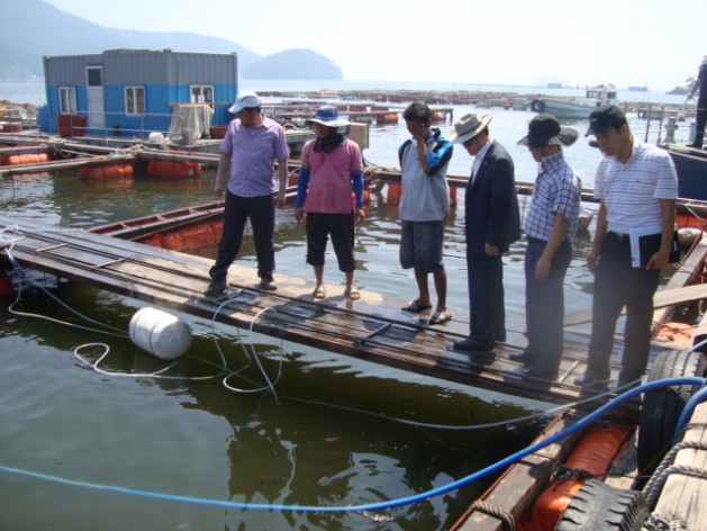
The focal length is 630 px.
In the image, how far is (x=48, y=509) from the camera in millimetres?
4373

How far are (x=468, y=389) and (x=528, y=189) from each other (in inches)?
318

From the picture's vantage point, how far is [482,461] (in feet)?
16.6

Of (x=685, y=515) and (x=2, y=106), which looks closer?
(x=685, y=515)

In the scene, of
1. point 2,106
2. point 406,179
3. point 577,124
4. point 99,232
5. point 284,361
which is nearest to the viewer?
point 406,179

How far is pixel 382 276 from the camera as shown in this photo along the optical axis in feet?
33.9

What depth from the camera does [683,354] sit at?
3.86 m

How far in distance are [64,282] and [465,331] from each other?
6079 mm

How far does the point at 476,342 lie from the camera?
5.07 metres

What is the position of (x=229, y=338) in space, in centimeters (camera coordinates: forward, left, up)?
(740, 146, -85)

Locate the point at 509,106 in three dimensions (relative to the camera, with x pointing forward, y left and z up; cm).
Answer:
(7798, -1939, 1974)

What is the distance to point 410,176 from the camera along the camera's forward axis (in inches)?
213

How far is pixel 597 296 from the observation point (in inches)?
168

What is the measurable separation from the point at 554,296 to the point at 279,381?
3.09 metres

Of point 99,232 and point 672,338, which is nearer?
point 672,338

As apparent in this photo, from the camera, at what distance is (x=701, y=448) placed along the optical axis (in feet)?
9.34

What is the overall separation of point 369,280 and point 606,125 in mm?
6435

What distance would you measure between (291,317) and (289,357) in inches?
44.3

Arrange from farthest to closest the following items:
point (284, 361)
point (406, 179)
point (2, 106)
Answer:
point (2, 106)
point (284, 361)
point (406, 179)

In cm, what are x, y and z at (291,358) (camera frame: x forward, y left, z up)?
(694, 68, -102)

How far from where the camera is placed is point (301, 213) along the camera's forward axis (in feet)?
20.1

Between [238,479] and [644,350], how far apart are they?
306 cm

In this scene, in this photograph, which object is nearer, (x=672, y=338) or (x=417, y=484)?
(x=417, y=484)
